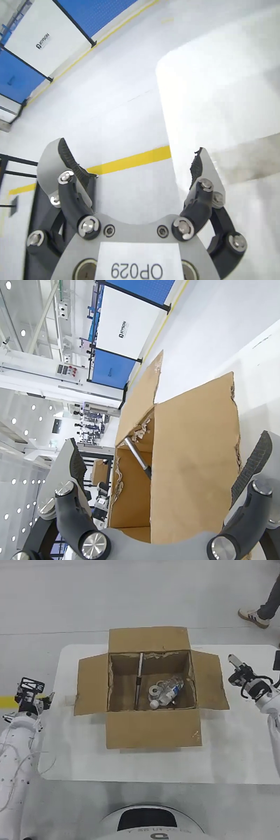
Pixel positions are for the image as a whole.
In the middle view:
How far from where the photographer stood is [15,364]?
3.847 metres

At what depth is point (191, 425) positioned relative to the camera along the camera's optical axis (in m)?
0.198

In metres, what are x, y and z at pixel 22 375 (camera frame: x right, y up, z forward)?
(-2.462, 0.914, 3.956)

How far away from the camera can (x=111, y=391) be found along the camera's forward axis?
4894 mm

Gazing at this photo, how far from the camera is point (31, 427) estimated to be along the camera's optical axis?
621.6 cm

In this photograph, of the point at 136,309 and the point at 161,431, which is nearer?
the point at 161,431

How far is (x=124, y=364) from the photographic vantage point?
14.297 feet

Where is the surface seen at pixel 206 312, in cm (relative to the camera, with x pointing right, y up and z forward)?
(67.2, 113.0, 174.6)

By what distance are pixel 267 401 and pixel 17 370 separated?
470.1cm

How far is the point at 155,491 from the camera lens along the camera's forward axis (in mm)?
214

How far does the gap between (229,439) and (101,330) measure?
3973 mm

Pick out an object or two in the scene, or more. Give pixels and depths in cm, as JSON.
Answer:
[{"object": "rod", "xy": [138, 456], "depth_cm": 41.5}, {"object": "box", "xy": [192, 446], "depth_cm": 18.8}]

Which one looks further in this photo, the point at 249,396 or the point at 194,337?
the point at 194,337

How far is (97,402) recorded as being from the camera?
4.889m

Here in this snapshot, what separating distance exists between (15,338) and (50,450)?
3.490m

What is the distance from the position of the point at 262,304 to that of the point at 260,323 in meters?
0.139

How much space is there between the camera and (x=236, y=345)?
1.227 metres

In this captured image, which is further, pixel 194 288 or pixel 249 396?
pixel 194 288
